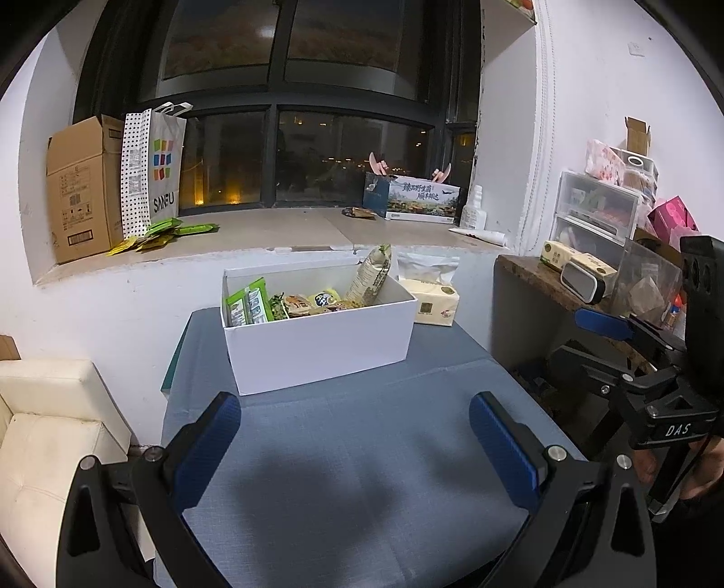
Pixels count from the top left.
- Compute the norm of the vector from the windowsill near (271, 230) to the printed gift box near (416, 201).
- 20.4 inches
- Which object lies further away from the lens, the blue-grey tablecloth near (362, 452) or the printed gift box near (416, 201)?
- the printed gift box
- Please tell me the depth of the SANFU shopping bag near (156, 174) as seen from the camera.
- 23.8 inches
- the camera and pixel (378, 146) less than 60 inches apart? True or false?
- true
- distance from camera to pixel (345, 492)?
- 10.1 inches
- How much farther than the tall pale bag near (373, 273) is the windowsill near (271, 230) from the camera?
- 7.9 inches
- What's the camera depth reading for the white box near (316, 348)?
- 14.7 inches
